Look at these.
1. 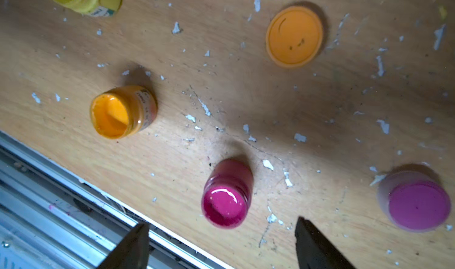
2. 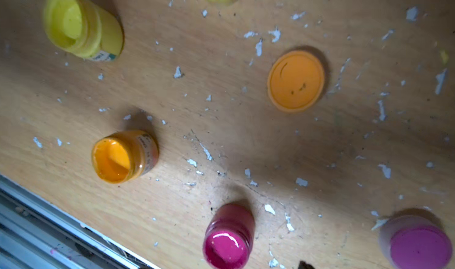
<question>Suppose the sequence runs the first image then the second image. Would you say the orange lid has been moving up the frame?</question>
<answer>No.</answer>
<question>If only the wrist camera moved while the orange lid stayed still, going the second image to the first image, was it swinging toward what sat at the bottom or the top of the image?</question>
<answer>The bottom.</answer>
